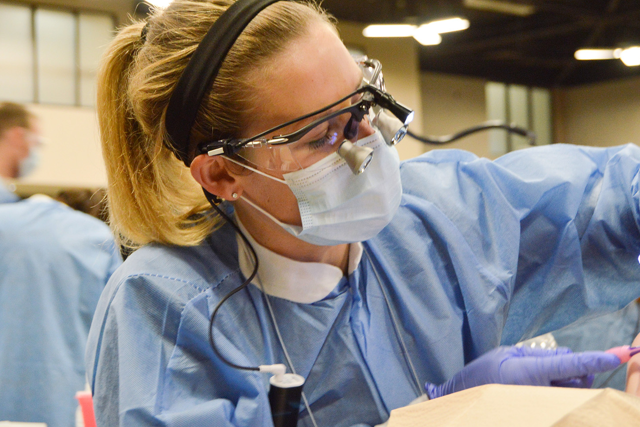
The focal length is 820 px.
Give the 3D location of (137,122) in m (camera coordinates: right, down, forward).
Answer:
(-0.29, -0.14, 1.31)

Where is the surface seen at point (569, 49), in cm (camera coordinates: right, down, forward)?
(395, -259, 1286)

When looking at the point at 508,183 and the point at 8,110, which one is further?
the point at 8,110

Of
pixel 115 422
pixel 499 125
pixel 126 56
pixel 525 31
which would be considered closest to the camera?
pixel 115 422

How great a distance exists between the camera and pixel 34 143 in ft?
12.8

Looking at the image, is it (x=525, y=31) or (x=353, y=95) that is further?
(x=525, y=31)

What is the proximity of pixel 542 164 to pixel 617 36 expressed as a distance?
453 inches

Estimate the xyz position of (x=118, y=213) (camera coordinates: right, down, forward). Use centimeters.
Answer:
(-32, 0, 131)

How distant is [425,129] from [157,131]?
37.9 ft

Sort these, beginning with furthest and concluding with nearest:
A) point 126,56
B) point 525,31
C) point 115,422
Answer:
point 525,31 → point 126,56 → point 115,422

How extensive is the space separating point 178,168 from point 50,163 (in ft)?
27.1

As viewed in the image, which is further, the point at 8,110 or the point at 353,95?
the point at 8,110

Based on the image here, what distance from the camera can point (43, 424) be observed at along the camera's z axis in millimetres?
2291

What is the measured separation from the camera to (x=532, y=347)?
3.68 ft

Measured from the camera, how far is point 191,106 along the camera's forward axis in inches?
45.2

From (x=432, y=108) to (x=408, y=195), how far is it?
38.4 feet

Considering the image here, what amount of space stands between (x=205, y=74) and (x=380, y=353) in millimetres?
479

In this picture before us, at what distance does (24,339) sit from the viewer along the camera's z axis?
3.08m

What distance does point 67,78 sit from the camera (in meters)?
9.62

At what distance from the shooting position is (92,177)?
938 centimetres

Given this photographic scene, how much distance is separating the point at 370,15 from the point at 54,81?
4.32 m

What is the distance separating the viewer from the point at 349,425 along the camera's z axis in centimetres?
120

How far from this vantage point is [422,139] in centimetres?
158
